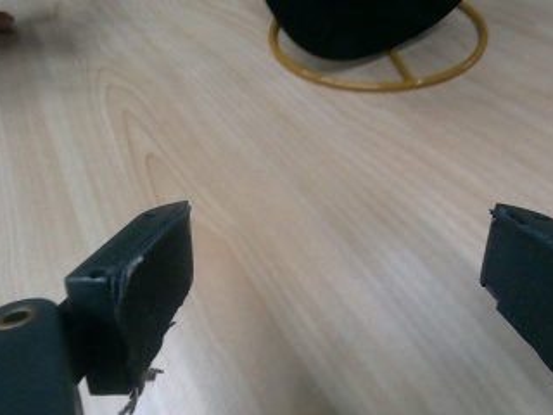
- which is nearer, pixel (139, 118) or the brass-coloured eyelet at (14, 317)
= brass-coloured eyelet at (14, 317)
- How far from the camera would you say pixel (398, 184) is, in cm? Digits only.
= 18.4
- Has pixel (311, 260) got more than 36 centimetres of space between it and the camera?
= No
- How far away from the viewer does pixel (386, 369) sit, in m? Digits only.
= 0.131
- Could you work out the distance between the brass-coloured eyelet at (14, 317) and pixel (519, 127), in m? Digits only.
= 0.231
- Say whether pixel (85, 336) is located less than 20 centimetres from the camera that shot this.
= Yes
